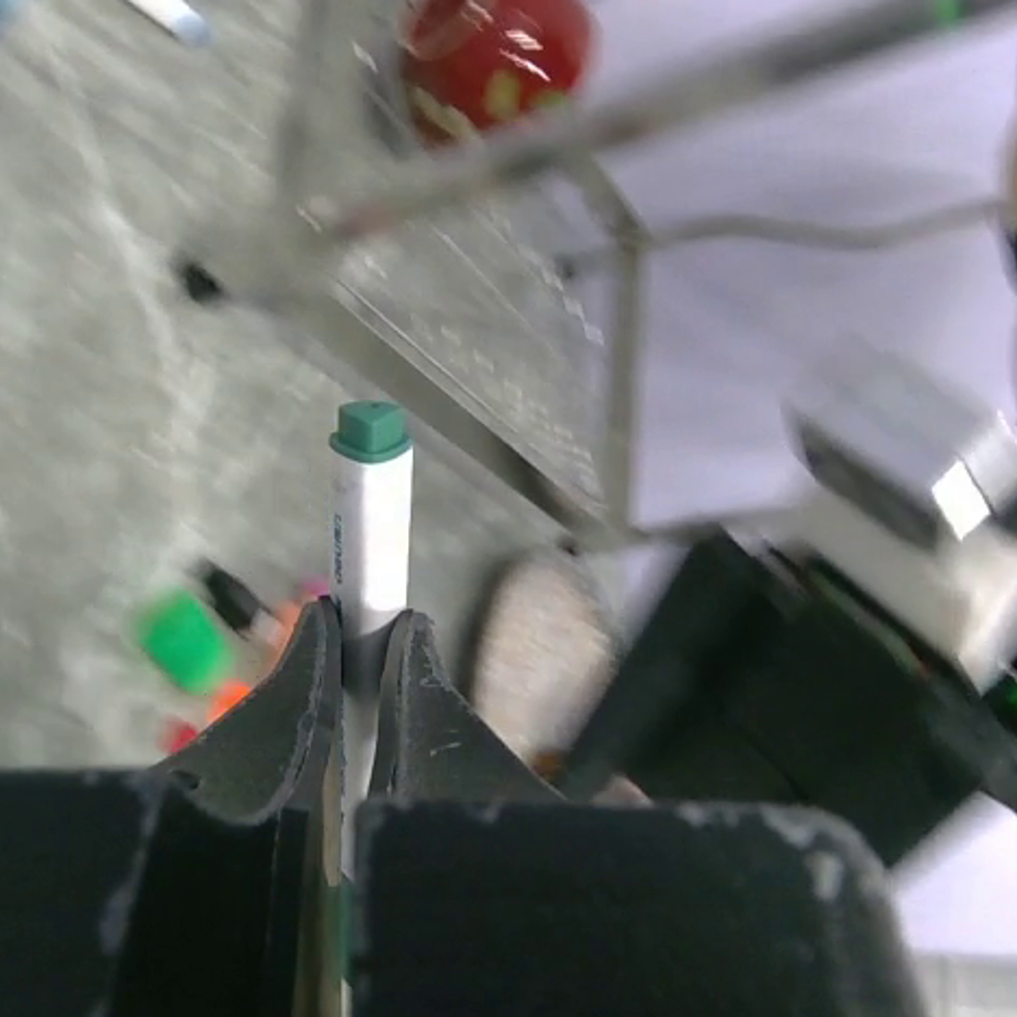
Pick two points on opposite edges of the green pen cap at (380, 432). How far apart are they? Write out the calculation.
Real size ≈ 1.1 cm
Edges: (335, 432), (407, 432)
Apparent size = 407 − 335 = 72 px
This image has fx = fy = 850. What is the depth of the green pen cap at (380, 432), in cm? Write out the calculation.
Depth = focal length × real size ÷ apparent size = 850 × 1.1 ÷ 72 = 13.0 cm
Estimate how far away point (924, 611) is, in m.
0.202
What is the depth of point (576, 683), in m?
0.633
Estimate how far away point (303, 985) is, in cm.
6.8
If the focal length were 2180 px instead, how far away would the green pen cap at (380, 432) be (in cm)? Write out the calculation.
Depth = focal length × real size ÷ apparent size = 2180 × 1.1 ÷ 72 = 33.3 cm
